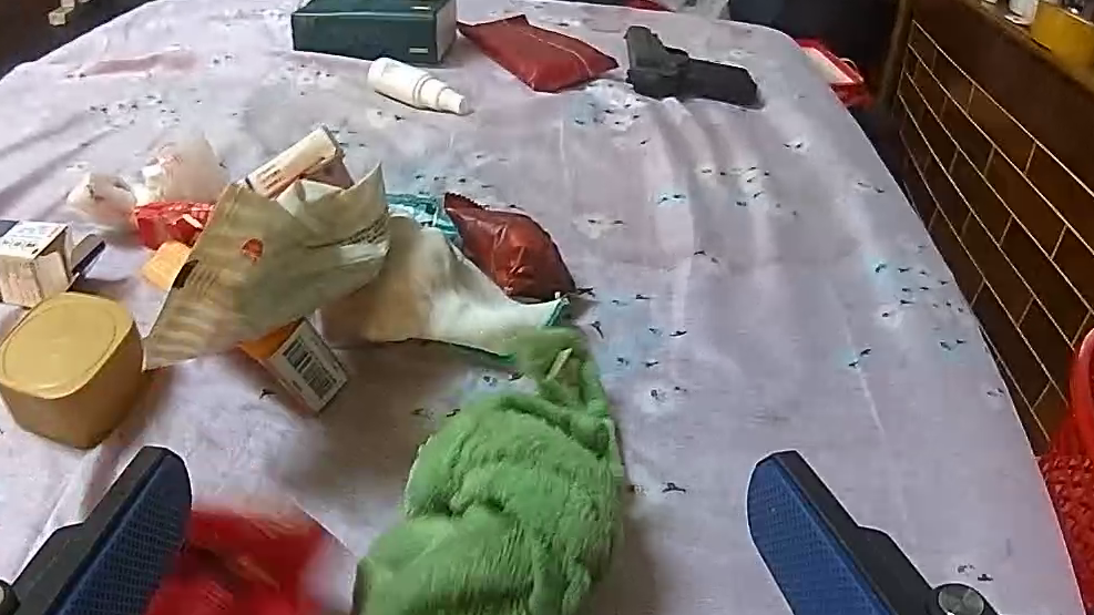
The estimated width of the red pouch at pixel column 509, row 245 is 35 millimetres.
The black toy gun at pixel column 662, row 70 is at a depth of 558 millimetres.
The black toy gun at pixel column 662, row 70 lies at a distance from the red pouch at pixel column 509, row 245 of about 320 millimetres.
